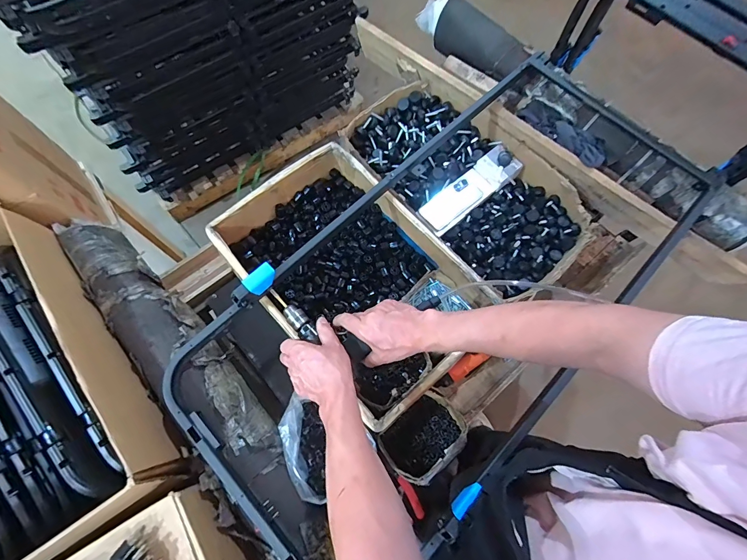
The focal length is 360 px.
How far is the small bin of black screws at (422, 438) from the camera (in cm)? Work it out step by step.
Edges: (393, 469), (454, 409)
Real span ≈ 17.7 cm
Apparent span = √((454 − 393)² + (469 − 409)²) = 86 px
Distance = focal length × real span / apparent span = 360 × 17.7 / 86 = 74.1 cm
